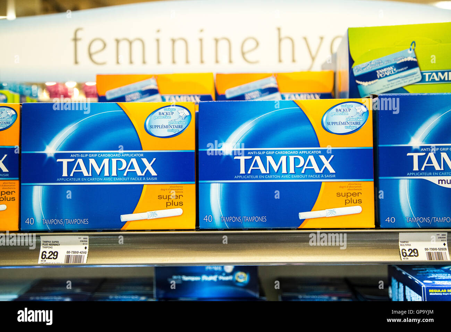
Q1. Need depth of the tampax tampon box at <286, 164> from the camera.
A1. 342 millimeters

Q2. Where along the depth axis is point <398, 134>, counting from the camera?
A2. 335 millimeters

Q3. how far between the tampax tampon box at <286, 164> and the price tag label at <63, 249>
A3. 242 millimeters

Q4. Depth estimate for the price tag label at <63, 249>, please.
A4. 335 millimeters

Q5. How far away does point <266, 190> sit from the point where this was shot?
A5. 342 millimeters

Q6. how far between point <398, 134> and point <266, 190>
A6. 144 millimeters

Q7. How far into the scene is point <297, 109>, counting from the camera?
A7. 344 millimeters

